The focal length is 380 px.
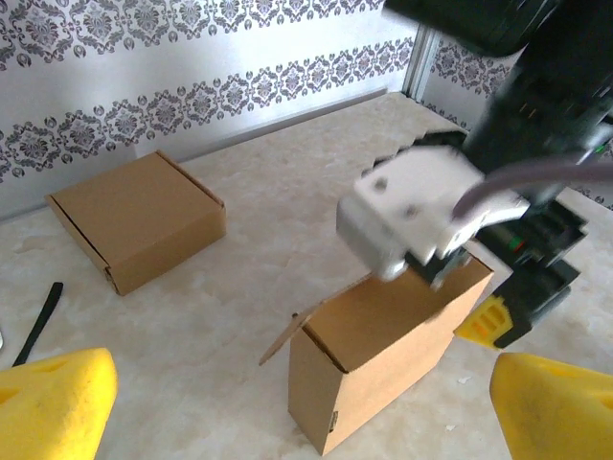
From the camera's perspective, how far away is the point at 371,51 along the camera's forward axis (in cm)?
75.1

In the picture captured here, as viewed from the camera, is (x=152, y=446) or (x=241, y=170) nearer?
(x=152, y=446)

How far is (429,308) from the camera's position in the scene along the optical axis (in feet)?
0.84

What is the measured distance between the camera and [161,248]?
42.3 centimetres

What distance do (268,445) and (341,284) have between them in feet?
0.64

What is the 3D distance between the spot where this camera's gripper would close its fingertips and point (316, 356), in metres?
0.15

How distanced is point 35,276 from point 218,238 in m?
0.21

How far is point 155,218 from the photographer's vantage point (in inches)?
17.28

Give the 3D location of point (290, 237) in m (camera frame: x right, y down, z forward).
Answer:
(-0.013, 0.005, 0.504)

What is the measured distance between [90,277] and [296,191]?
0.30 meters

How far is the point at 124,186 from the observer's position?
47.4cm

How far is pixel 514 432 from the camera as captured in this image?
8.5 cm

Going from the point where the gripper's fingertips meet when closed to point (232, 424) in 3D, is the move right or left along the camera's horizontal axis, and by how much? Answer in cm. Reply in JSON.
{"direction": "left", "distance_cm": 6.2}

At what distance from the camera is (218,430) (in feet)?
1.09

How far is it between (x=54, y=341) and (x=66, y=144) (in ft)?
0.89

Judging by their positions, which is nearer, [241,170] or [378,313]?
[378,313]

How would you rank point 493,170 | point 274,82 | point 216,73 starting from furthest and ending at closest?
point 274,82
point 216,73
point 493,170

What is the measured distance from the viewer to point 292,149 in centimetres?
64.7

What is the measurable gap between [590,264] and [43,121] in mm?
745

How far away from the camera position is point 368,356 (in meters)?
0.23

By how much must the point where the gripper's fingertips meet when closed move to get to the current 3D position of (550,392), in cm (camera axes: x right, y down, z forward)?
(4.9, -0.3, -2.0)

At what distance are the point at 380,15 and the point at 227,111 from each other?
0.35m

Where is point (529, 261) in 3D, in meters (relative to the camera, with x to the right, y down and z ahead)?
(0.117, 0.014, 0.191)

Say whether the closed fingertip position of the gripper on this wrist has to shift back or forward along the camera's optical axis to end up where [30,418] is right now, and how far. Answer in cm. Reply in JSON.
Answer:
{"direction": "back", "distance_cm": 2.7}

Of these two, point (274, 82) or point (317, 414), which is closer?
point (317, 414)

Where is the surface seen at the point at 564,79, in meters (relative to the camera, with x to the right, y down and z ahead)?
(0.113, -0.066, 0.160)

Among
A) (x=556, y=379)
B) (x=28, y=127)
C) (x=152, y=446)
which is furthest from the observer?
(x=28, y=127)
